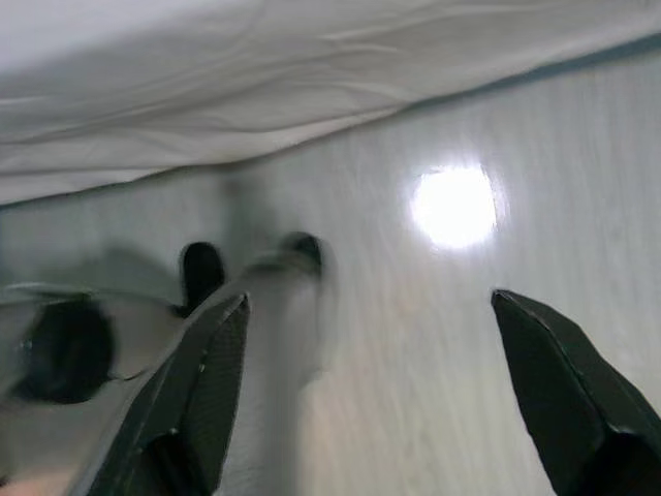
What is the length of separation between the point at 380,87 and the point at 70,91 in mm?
236

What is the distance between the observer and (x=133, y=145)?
375 millimetres

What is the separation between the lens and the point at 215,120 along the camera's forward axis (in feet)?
1.19

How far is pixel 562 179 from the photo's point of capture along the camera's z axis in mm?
594

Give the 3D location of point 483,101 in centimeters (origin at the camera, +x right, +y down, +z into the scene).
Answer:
(21.2, -19.4, 58.7)

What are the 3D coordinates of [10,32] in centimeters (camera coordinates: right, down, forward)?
(-15.6, -10.0, 20.3)

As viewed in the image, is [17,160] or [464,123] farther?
[464,123]

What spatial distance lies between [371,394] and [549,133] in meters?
0.47

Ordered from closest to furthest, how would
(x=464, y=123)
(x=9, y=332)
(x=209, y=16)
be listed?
1. (x=209, y=16)
2. (x=9, y=332)
3. (x=464, y=123)

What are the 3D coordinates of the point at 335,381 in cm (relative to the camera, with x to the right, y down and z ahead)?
(0.3, 21.9, 64.6)

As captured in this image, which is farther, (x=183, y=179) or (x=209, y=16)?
(x=183, y=179)

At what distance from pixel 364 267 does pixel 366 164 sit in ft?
0.48

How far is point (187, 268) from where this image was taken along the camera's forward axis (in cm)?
61.8

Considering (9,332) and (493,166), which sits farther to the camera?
(493,166)

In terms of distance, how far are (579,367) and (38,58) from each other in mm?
278

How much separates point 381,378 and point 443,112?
1.318 ft

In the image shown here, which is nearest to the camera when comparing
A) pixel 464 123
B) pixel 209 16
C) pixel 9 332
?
pixel 209 16

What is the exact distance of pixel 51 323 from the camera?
0.32m

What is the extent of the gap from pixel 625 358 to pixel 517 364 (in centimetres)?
66.0

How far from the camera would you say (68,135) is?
332 millimetres

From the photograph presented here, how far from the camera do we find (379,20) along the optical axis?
250 millimetres

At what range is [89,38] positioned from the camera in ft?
0.71

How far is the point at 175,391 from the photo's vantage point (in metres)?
0.07
